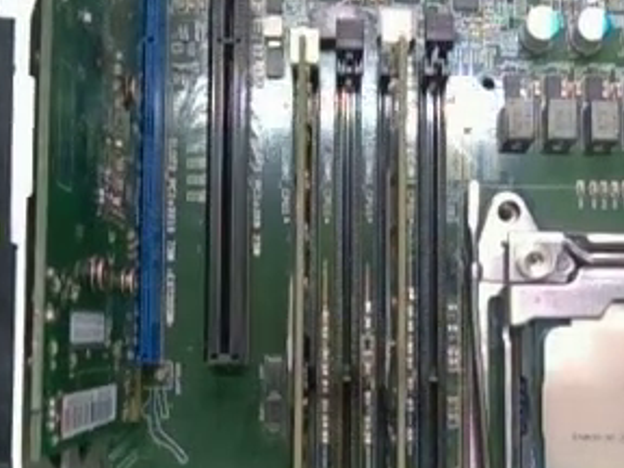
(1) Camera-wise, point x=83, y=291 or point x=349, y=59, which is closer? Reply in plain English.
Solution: Measured from the camera, the closer of point x=83, y=291 and point x=349, y=59 is point x=83, y=291.
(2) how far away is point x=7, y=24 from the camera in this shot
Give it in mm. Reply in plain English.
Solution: Point x=7, y=24 has a depth from the camera of 145 mm.
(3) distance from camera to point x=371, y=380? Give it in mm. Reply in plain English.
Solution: The camera's distance to point x=371, y=380 comes out to 202 mm.
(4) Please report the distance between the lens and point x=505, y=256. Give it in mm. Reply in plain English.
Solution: The estimated depth of point x=505, y=256 from the camera is 204 mm.
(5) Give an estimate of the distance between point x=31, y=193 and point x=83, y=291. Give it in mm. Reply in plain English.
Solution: As the crow flies, point x=31, y=193 to point x=83, y=291 is 23 mm.
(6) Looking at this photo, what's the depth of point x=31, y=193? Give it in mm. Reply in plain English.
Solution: Along the camera's viewing axis, point x=31, y=193 is 142 mm out.
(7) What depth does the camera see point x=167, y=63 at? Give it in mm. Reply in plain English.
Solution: Point x=167, y=63 lies at roughly 216 mm from the camera.
